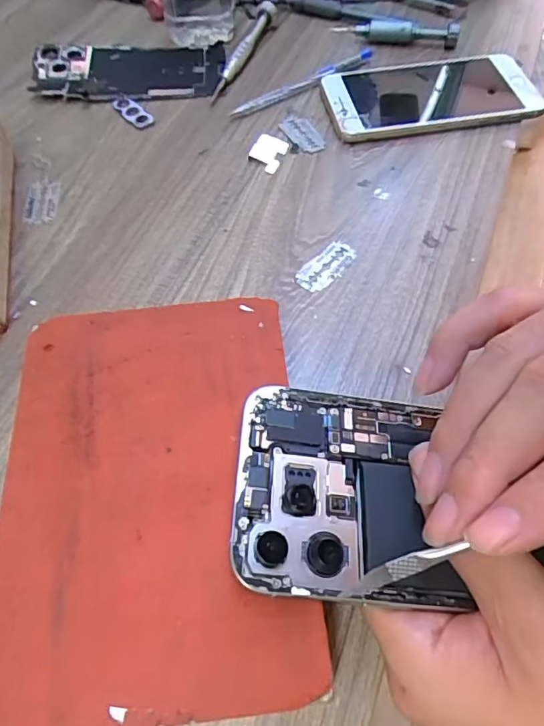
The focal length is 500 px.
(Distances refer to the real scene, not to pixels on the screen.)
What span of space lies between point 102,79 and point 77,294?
0.222 metres

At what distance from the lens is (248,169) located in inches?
13.74

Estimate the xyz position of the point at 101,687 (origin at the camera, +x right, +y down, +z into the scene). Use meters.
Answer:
(-0.054, 0.103, 0.158)

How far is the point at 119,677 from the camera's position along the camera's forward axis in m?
0.160

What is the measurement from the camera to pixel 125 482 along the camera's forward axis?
193 millimetres

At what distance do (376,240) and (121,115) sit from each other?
0.735 ft

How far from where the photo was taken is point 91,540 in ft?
0.596

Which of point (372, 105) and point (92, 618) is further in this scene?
point (372, 105)

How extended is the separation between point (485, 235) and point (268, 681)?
27.1 centimetres

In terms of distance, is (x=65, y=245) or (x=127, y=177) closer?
(x=65, y=245)

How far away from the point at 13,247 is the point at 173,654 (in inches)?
10.13

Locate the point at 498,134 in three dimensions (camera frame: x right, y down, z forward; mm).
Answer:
(163, -165, 360)

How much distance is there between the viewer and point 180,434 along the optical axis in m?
0.202

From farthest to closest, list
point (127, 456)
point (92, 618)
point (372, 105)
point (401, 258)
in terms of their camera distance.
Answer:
point (372, 105) > point (401, 258) > point (127, 456) > point (92, 618)

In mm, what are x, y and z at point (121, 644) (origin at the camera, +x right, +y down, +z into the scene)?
(-49, 93, 165)

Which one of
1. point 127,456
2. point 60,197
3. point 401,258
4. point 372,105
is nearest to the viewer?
point 127,456

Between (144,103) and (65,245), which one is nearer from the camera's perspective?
(65,245)

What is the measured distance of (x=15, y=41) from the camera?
0.424m

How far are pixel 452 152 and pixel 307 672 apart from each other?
0.333 meters

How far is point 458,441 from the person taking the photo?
16.7cm

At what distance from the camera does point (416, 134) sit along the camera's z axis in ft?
1.181

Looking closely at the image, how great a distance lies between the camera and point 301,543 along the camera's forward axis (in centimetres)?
17.3

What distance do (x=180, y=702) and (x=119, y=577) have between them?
44mm
